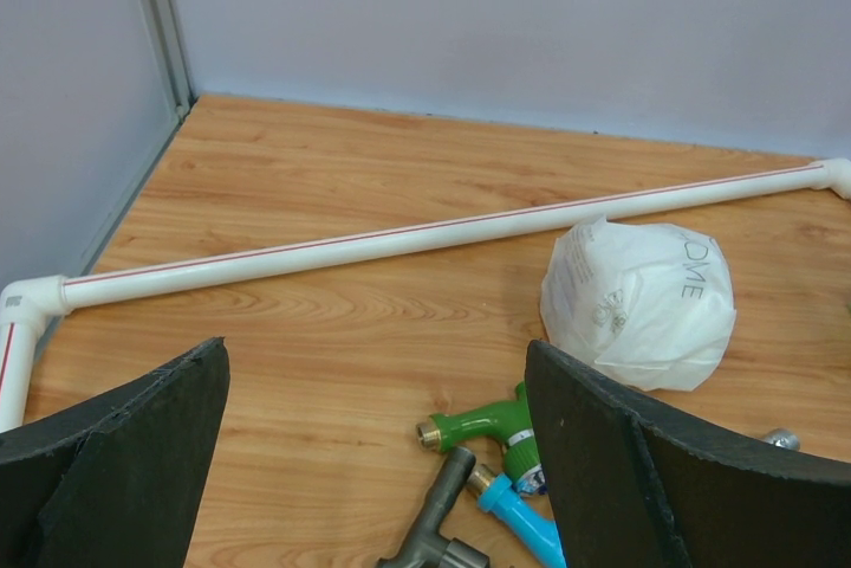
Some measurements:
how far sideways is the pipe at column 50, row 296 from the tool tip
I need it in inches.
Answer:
left 10.5 in
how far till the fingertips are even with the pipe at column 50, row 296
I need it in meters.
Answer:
0.171 m
